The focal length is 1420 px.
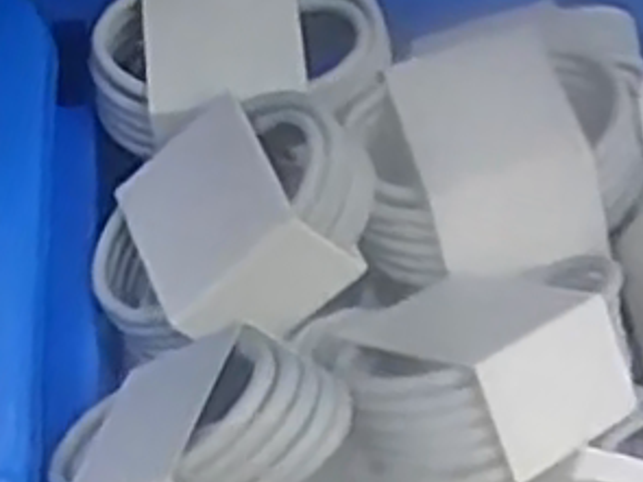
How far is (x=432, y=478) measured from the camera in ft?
0.858

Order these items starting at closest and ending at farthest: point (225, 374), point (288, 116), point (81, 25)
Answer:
point (225, 374) → point (288, 116) → point (81, 25)

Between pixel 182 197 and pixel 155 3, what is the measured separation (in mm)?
48

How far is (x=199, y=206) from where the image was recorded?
29.5cm

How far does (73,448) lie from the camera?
0.925 feet

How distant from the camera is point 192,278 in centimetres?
28.8

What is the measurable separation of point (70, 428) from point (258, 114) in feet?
0.247

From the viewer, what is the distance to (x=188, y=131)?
0.994ft

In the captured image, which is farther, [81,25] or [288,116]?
[81,25]

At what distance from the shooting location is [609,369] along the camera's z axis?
0.899 feet

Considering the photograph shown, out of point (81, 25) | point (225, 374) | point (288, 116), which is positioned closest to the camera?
point (225, 374)

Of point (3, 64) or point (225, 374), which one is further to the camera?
point (3, 64)

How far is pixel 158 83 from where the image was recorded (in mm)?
308

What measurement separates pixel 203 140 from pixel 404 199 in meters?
0.044

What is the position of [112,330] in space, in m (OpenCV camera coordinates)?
(-0.045, 0.019, 0.306)

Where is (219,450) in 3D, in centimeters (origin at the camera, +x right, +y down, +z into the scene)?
(-1.8, 3.6, 24.5)

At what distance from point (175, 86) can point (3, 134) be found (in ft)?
0.130

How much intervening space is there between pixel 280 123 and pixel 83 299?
0.188 ft

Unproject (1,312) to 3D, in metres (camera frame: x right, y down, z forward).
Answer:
(-0.063, 0.014, 0.278)

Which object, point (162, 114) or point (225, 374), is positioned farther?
point (162, 114)

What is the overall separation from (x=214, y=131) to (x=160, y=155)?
0.046ft

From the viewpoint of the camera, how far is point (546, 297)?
0.991ft

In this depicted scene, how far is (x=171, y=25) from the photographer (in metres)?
0.314
